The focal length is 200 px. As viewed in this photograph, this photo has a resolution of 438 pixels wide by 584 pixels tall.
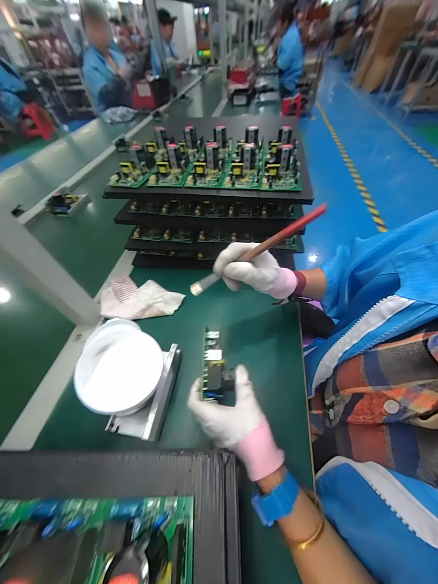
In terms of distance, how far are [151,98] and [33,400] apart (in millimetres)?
2009

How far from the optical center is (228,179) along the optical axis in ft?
1.272

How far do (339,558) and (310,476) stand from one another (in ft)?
0.215

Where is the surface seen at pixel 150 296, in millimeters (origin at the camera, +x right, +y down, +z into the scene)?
(-147, 10, 436)

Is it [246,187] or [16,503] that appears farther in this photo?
[246,187]

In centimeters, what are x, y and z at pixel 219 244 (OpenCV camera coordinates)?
(0.2, -10.7, 46.1)

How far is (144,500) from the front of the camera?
6.70 inches

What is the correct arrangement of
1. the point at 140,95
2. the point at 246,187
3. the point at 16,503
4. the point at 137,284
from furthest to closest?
the point at 140,95, the point at 137,284, the point at 246,187, the point at 16,503

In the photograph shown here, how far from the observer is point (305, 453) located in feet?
0.925

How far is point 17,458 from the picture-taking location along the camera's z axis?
0.195 metres

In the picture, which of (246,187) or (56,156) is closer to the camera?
(246,187)

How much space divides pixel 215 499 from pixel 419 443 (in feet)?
0.552

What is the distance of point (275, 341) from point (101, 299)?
0.371 m

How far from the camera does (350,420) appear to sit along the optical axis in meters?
0.204

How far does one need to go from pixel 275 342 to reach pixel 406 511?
0.828ft

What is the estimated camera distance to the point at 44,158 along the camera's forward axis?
155.5cm

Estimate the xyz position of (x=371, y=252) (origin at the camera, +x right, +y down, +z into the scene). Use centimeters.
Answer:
(21.4, -5.5, 28.5)

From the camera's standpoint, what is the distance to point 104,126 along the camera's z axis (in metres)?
1.367

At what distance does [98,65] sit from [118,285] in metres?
2.054

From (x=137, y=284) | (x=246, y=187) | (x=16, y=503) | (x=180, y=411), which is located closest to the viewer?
(x=16, y=503)

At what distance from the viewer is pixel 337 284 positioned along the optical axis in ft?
1.142

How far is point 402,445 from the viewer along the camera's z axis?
0.539ft

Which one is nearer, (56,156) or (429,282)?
(429,282)
